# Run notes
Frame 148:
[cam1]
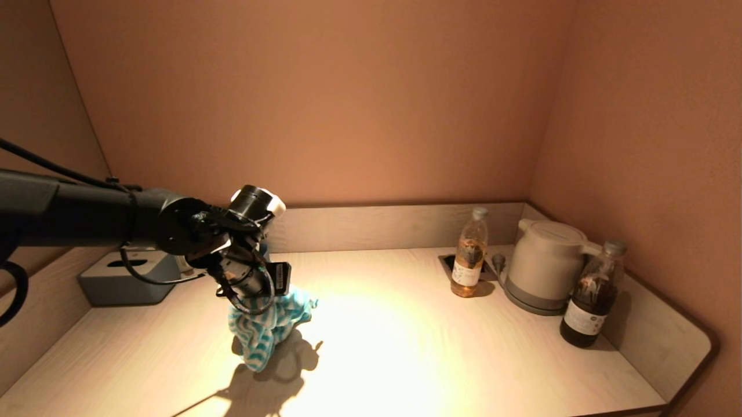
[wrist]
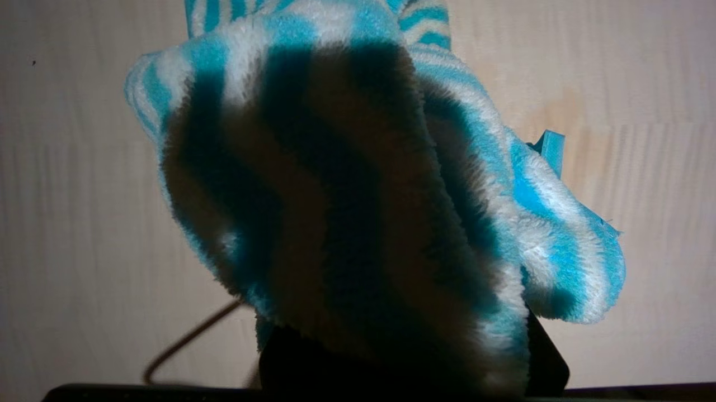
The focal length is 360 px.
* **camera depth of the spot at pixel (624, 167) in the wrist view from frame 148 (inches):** 11
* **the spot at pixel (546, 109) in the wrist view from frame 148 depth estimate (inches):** 11
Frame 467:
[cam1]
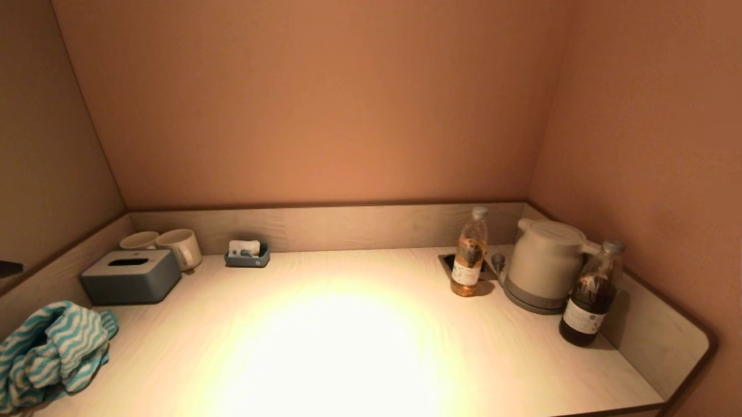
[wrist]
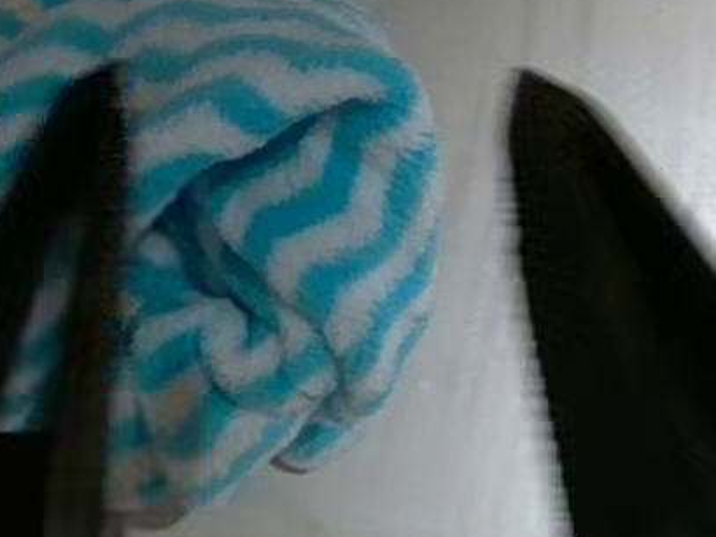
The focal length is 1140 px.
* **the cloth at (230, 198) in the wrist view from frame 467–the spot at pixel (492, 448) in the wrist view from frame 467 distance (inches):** 6
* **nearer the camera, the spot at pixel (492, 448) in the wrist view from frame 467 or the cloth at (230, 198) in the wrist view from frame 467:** cloth at (230, 198) in the wrist view from frame 467
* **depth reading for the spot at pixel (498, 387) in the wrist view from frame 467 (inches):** 15
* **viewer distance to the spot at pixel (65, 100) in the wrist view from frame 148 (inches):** 9
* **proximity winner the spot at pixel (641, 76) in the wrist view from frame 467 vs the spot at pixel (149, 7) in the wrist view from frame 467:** spot at pixel (149, 7) in the wrist view from frame 467
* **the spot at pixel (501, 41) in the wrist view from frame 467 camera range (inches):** 16
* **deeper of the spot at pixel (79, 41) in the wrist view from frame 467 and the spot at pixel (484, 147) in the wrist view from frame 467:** spot at pixel (484, 147) in the wrist view from frame 467
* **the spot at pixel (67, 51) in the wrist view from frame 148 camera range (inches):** 9
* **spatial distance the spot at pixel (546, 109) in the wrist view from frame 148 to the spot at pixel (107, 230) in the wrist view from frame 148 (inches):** 13
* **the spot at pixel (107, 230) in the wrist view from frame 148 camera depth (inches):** 10
